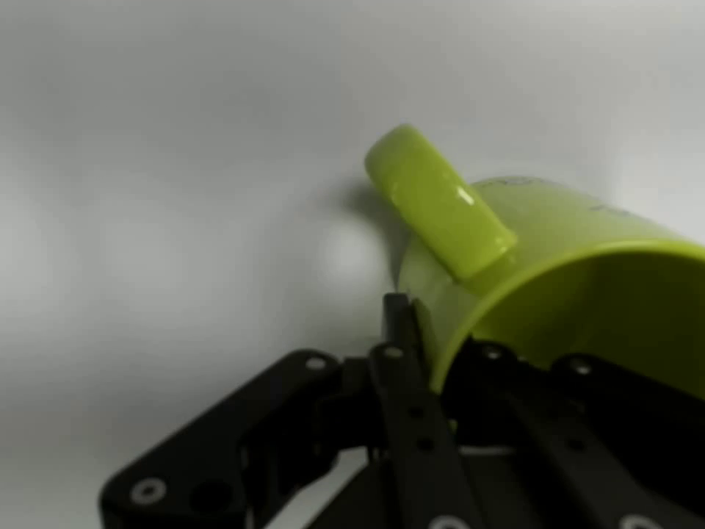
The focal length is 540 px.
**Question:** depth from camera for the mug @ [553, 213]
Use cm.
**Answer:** approximately 15.3 centimeters

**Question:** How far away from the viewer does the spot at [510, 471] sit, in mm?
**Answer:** approximately 94 millimeters

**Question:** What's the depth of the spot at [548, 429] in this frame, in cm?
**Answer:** approximately 9.5 centimeters

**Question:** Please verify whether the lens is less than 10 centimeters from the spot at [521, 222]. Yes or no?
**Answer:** no

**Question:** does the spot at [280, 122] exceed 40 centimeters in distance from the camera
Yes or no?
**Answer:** no

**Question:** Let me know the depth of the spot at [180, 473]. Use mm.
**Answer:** approximately 87 millimeters

